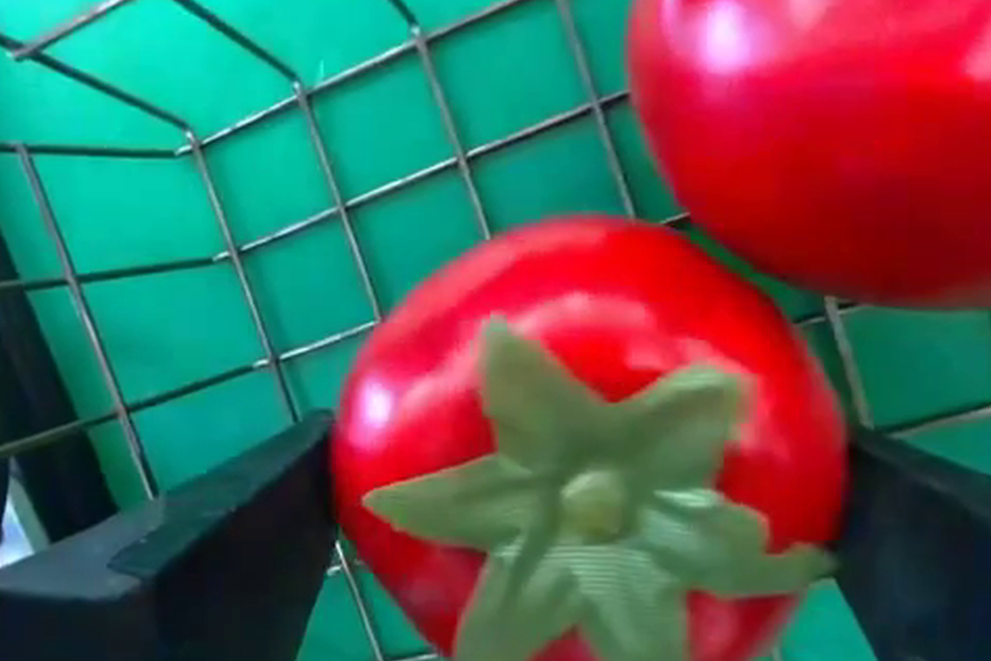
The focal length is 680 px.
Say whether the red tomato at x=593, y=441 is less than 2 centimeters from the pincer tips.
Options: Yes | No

No

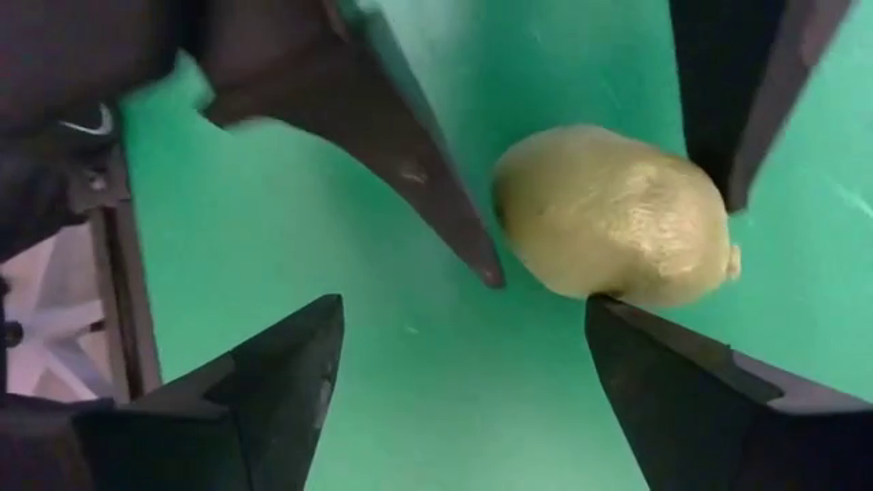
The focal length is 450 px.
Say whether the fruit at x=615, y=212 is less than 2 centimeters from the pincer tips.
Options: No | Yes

No

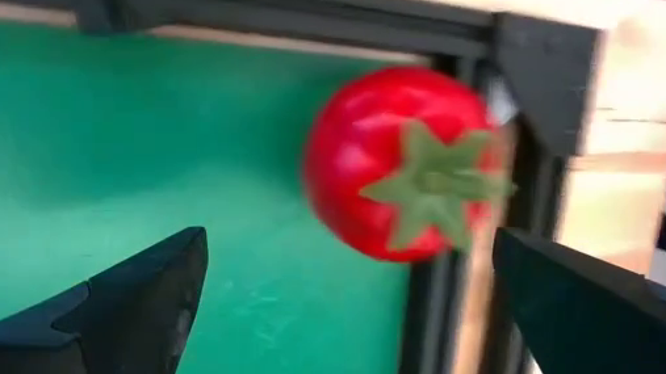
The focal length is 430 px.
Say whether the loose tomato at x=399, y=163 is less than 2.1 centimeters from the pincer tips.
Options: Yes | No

No

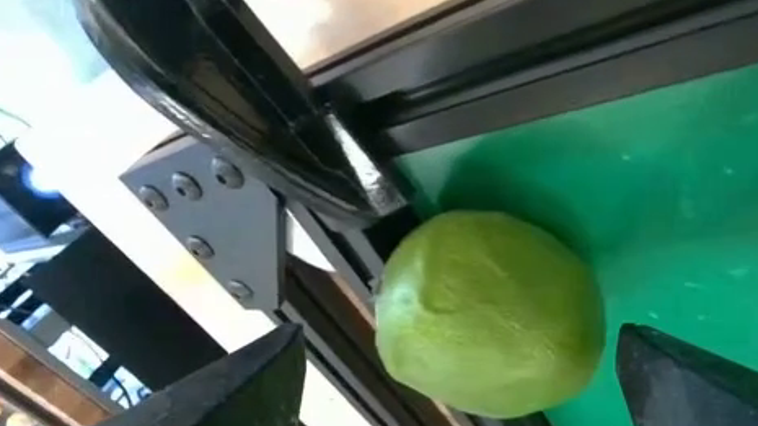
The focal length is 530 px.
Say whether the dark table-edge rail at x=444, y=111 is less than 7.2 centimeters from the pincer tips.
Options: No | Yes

Yes

